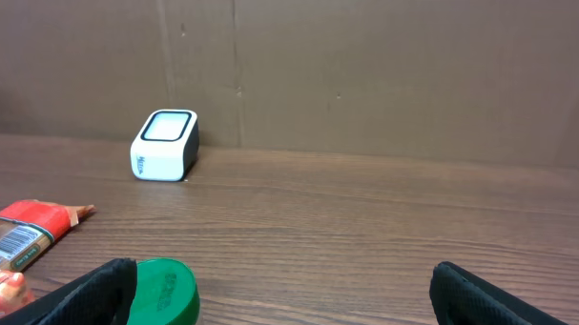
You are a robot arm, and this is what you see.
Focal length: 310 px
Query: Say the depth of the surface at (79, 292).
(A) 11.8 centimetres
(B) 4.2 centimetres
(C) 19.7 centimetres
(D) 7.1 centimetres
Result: D
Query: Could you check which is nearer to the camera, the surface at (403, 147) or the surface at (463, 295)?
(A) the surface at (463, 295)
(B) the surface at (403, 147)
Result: A
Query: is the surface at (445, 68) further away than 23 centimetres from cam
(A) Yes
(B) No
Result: A
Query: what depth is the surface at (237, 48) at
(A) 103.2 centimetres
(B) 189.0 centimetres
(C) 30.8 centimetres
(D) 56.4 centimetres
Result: D
